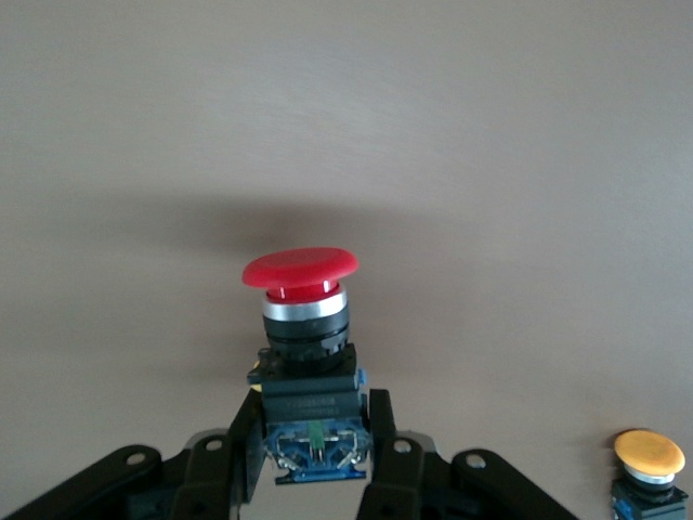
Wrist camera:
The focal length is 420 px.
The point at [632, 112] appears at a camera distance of two hundred fifty-five millimetres.
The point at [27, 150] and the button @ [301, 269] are one hundred ninety-seven millimetres apart.
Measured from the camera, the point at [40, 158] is two hundred thirty millimetres away.
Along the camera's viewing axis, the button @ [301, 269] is one hundred thirty-six millimetres out.
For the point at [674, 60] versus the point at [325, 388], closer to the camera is the point at [325, 388].
